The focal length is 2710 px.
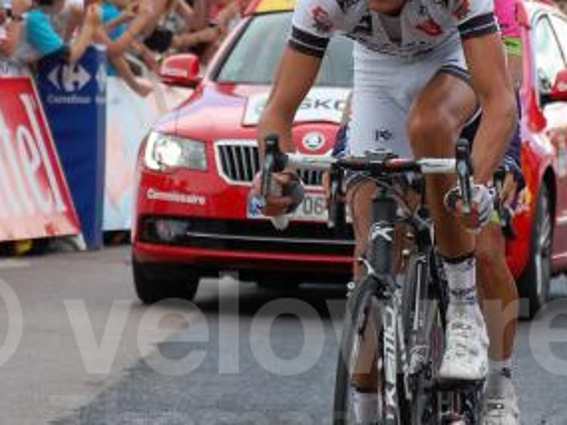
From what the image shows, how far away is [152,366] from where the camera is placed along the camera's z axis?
12075 millimetres

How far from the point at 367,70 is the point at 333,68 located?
6.77 metres

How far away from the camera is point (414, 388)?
7.51 meters

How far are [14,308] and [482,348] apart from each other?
6.56 meters

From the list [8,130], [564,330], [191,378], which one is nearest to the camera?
[191,378]

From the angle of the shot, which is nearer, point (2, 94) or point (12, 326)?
point (12, 326)

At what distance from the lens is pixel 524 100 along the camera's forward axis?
14.3 metres

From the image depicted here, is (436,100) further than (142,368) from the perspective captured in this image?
No

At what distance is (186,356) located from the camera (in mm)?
12451

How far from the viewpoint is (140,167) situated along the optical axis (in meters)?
14.5

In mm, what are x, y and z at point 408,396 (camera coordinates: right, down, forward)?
(345, 506, 7457)

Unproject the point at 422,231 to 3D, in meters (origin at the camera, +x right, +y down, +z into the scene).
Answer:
(0.40, 0.05, 7.76)

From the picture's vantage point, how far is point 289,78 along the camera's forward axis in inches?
313

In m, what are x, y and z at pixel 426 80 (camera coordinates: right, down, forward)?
(0.44, -0.40, 8.25)

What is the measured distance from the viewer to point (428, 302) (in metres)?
7.82

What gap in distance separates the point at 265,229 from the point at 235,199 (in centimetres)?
23

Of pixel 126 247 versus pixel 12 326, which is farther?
pixel 126 247

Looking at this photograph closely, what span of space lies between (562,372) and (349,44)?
11.8 ft

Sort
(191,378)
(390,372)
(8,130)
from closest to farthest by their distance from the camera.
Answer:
(390,372)
(191,378)
(8,130)

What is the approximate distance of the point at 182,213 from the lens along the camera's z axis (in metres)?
14.3

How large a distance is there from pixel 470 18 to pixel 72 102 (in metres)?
10.3

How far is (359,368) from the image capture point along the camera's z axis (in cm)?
722

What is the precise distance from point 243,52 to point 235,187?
1.43 metres
